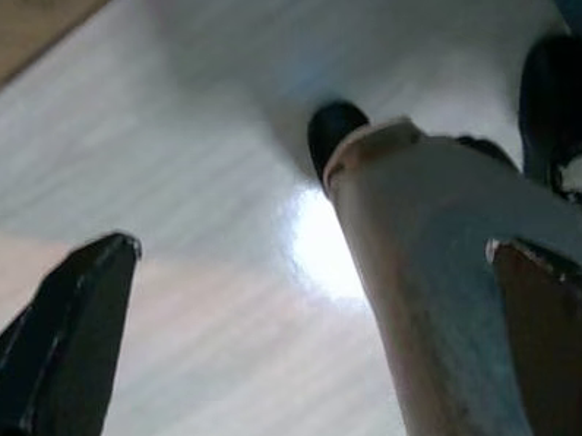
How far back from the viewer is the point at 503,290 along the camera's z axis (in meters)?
0.11

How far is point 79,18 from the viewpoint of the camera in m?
0.54

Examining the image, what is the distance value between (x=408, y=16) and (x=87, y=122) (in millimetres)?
329

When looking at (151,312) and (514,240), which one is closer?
(514,240)

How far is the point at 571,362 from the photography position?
0.09 metres

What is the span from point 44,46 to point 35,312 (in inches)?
21.43

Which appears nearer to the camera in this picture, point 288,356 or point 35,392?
point 35,392

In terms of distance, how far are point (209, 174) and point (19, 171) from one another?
186 millimetres

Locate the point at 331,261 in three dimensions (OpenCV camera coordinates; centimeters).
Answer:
(4.2, 4.4, 62.4)

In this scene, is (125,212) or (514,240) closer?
(514,240)

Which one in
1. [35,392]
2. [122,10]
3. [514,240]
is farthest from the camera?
[122,10]

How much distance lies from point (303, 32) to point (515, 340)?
0.51m

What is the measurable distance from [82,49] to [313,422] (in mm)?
457

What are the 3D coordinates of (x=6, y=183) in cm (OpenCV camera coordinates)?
(-28.0, -3.4, 57.9)

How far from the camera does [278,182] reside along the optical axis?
1.969 feet

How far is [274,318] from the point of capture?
633mm

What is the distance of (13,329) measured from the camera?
78 millimetres

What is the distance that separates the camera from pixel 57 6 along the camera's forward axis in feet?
1.53

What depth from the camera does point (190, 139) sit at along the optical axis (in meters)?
0.58

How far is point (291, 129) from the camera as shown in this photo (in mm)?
589

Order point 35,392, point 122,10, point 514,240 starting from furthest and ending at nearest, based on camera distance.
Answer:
point 122,10 → point 514,240 → point 35,392

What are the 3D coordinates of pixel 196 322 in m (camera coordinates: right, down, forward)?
(-0.098, 0.108, 0.626)
